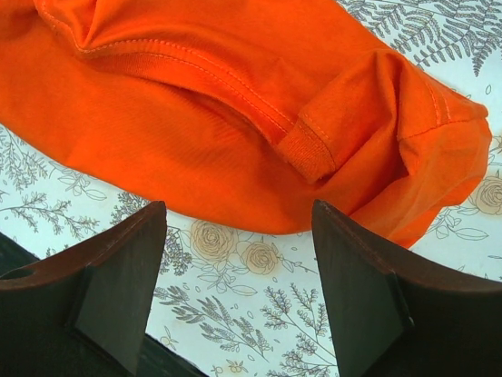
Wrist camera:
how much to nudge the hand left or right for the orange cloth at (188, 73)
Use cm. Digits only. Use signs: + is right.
-3.4

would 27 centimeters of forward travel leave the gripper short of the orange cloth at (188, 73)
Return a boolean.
False

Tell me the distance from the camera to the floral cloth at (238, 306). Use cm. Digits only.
28.9

